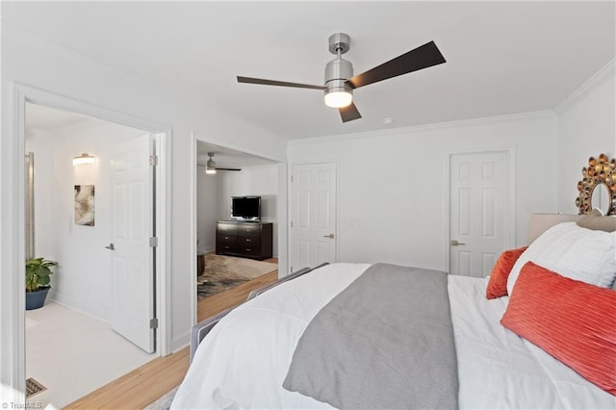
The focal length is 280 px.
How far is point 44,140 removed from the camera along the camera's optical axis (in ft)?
12.7

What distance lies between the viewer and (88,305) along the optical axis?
342 cm

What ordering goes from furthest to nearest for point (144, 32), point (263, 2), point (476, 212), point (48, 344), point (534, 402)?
point (476, 212) > point (48, 344) > point (144, 32) > point (263, 2) > point (534, 402)

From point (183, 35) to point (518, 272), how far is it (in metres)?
2.45

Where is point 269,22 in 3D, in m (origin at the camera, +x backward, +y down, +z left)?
(-1.59, -1.04, 0.22)

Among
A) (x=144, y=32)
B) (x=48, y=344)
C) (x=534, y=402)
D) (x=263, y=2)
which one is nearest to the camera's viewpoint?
(x=534, y=402)

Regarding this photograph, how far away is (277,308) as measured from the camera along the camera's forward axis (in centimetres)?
156

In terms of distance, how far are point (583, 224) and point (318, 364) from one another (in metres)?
1.84

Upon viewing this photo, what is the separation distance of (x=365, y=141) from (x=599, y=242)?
3.03m

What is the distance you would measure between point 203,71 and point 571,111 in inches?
136

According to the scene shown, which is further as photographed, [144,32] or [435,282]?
[435,282]

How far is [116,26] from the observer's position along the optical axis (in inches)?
64.7

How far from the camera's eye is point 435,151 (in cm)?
364

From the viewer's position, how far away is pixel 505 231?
334cm

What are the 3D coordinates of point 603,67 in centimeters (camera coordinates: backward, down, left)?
(-209, -102, -220)

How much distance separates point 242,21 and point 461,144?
3.00 meters

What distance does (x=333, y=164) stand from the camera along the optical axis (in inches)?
170

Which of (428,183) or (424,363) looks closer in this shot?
(424,363)

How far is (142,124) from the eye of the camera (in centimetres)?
237

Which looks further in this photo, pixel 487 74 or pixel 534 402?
pixel 487 74

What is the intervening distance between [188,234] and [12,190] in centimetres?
131

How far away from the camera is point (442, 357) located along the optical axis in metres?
1.13

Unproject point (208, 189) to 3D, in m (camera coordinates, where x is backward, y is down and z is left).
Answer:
(-7.60, -0.43, 2.70)
